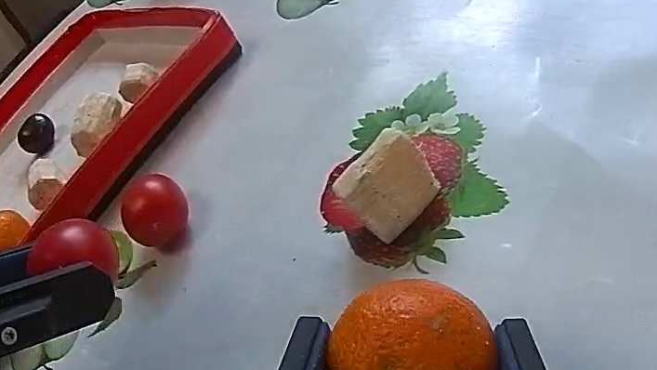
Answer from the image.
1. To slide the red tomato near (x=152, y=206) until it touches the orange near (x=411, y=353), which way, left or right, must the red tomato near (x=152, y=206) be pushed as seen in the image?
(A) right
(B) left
A
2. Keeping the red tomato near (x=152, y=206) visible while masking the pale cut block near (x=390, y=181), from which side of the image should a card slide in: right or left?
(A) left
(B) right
B
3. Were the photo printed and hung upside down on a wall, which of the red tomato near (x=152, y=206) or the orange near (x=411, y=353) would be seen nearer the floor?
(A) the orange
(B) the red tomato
B
